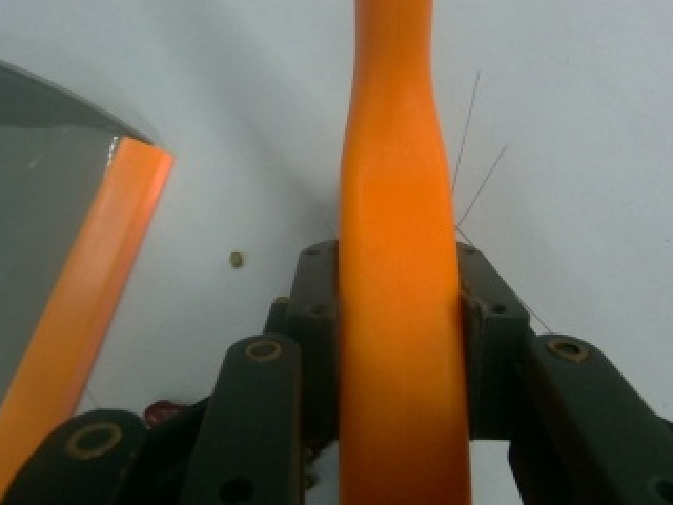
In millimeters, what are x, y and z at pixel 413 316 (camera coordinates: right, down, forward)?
(14, 11, 81)

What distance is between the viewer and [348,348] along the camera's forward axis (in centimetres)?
8.1

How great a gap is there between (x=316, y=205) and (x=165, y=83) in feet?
0.233

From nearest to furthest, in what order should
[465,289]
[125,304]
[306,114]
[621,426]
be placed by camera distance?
[621,426] < [465,289] < [125,304] < [306,114]

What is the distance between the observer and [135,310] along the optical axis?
5.71 inches

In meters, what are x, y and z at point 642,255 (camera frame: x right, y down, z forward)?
(0.110, 0.001, 0.161)

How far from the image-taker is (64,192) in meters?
0.153

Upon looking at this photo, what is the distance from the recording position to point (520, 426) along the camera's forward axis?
0.240 feet

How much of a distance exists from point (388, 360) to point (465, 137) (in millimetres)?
115

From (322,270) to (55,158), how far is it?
0.117 m

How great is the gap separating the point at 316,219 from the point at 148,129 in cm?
6.7

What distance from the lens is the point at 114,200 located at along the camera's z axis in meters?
0.143

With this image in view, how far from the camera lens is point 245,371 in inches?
2.62

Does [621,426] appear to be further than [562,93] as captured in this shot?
No

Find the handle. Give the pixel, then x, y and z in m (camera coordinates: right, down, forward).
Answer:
(402, 261), at (0.012, 0.002, 0.086)

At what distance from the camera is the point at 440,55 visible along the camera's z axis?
0.176 m

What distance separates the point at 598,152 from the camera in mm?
170

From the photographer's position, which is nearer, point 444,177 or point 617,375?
point 617,375
